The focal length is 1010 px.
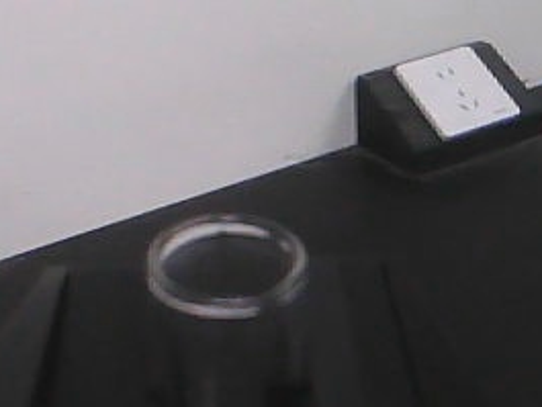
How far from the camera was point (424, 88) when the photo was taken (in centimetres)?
89.7

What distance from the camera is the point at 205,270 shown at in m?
0.109

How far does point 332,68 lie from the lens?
35.09 inches

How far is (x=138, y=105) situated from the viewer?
80.9 cm

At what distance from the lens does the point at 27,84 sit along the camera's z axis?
75.4 cm

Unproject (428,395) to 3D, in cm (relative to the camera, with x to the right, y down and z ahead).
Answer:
(1.4, 1.7, 9.5)

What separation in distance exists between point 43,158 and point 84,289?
693mm

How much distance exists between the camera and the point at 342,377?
97mm

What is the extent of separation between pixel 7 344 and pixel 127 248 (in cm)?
70.8

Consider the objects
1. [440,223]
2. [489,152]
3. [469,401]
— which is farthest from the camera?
[489,152]

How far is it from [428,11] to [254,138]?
202 millimetres

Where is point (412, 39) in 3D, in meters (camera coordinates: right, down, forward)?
(0.130, -0.150, 0.923)

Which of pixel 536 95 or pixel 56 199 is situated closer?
pixel 56 199

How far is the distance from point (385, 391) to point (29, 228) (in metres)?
0.738

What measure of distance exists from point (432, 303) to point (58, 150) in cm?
30.8

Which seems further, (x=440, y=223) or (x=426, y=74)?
(x=426, y=74)

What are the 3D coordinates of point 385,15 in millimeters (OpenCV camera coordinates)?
(103, -168, 896)

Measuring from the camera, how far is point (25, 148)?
77.5 centimetres

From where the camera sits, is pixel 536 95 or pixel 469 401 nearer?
pixel 469 401

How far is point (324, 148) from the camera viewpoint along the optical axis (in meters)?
0.923

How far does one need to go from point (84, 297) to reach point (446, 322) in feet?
1.979

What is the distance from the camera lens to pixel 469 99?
0.900 metres

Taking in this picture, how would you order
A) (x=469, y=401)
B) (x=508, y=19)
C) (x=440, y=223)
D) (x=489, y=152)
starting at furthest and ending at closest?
(x=508, y=19), (x=489, y=152), (x=440, y=223), (x=469, y=401)
